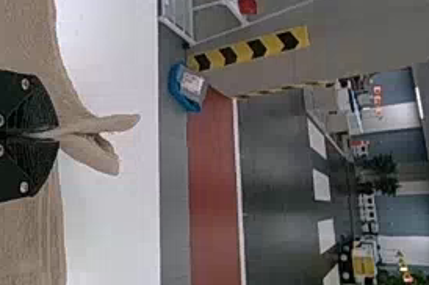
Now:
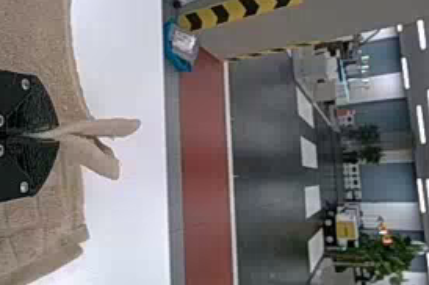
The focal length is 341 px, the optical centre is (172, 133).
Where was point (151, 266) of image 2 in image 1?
out of view
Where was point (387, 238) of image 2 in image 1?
[408, 276]
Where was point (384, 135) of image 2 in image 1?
[399, 166]
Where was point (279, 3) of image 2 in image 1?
[287, 46]
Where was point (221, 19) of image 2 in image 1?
[229, 60]
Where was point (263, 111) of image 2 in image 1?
[274, 146]
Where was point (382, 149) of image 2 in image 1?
[398, 180]
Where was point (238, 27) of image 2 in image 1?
[246, 68]
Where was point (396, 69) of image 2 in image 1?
[410, 99]
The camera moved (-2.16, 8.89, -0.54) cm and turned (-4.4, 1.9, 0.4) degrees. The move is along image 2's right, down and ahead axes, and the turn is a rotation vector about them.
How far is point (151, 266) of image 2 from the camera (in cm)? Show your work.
Same point in image 1: out of view, so can't triangulate
Depth by eye ≈ 41.1 cm
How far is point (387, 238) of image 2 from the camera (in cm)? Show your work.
Same point in image 1: (408, 276)
Lens distortion: small
Without the rotation = (408, 276) rotated by (4.4, -1.9, -0.4) degrees = (386, 242)
Parallax in y = 242 − 238 = 4 px, too small to triangulate
Depth by eye ≈ 777.4 cm
